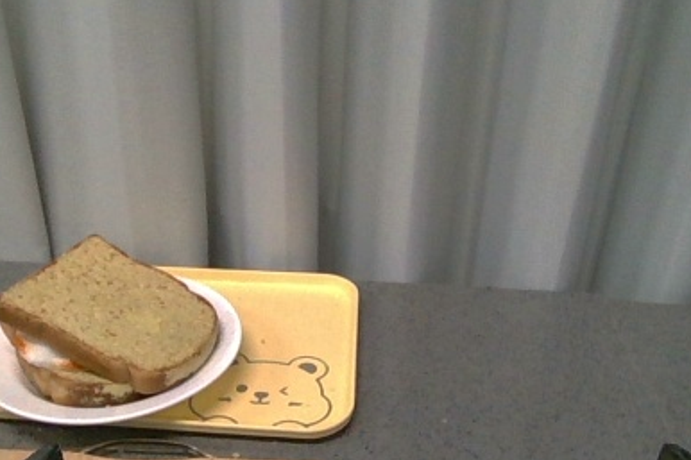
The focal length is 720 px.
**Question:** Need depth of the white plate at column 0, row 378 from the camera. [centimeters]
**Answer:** approximately 52.9 cm

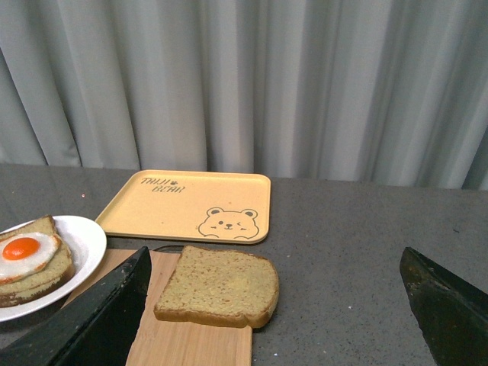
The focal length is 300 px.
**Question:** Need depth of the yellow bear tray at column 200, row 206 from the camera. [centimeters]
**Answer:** approximately 60.6 cm

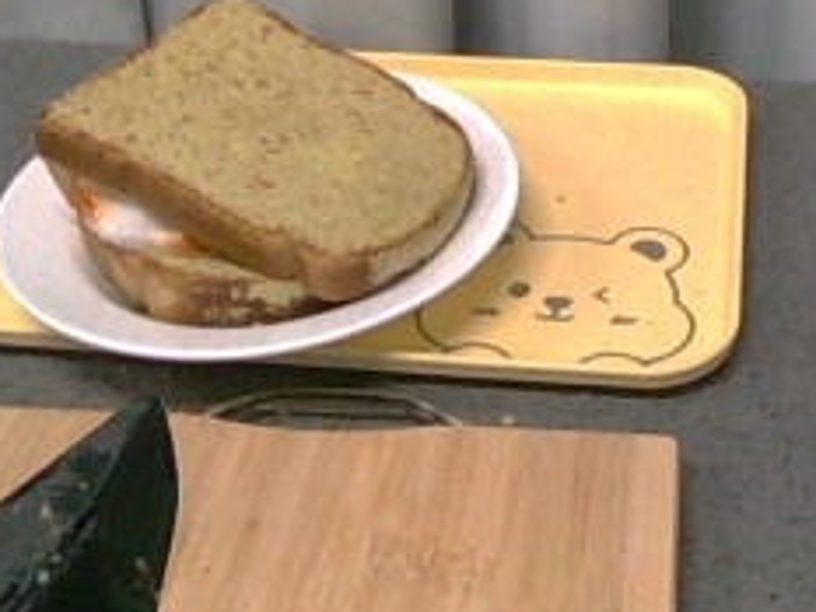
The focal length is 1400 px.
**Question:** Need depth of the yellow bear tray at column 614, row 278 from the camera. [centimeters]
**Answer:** approximately 56.0 cm

